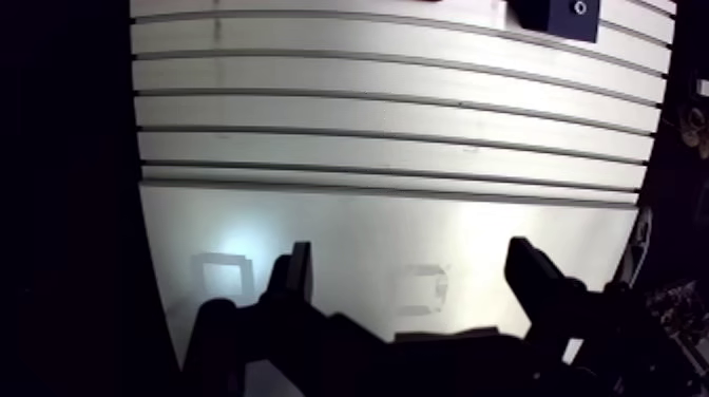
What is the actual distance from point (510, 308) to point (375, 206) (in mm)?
315

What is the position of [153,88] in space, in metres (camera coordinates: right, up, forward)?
(-0.247, 0.152, 0.483)

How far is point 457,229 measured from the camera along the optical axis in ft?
1.868

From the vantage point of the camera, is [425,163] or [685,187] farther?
[685,187]

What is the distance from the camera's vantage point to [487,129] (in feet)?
1.677

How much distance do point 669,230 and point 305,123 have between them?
2.257m

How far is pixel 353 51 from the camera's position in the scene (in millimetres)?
469

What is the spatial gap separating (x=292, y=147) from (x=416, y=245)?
0.225 m

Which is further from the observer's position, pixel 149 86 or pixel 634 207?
pixel 634 207

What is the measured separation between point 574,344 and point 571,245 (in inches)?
10.28

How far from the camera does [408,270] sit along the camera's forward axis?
23.54 inches

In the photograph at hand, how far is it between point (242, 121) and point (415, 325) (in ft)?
1.386

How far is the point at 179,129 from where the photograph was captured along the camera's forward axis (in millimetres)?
513

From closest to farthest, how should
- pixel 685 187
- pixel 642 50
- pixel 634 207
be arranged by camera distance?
1. pixel 642 50
2. pixel 634 207
3. pixel 685 187

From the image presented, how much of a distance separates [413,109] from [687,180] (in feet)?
6.852

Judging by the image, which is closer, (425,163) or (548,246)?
(425,163)

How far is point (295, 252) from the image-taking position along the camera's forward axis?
0.154m

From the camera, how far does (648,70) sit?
1.538 feet

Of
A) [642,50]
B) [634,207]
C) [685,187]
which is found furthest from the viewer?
[685,187]

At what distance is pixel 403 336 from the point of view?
2.152ft

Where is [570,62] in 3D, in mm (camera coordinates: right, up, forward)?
(318, 193, 468)

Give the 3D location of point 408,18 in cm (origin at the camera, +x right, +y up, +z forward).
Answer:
(8.5, 22.6, 45.6)

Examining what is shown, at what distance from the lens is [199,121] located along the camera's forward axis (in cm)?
50.4
